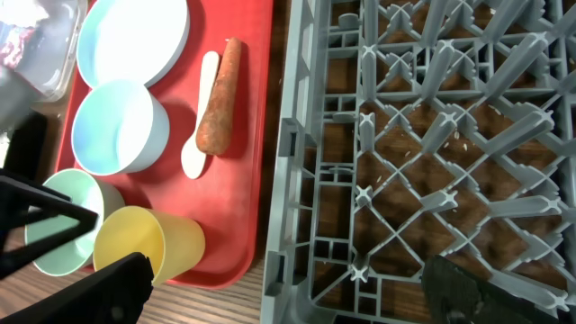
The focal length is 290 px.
- hey which is further back, the blue bowl or the carrot
[1] the blue bowl
[2] the carrot
- [1]
- how wide would u say the blue bowl is
[1] 11.7 centimeters
[2] 20.2 centimeters
[3] 6.7 centimeters
[4] 35.1 centimeters
- [1]
- In the actual world, the blue bowl at column 118, row 126 is how far from the carrot at column 220, row 99?
[1] 2.7 centimeters
[2] 9.1 centimeters
[3] 5.0 centimeters
[4] 16.6 centimeters
- [4]
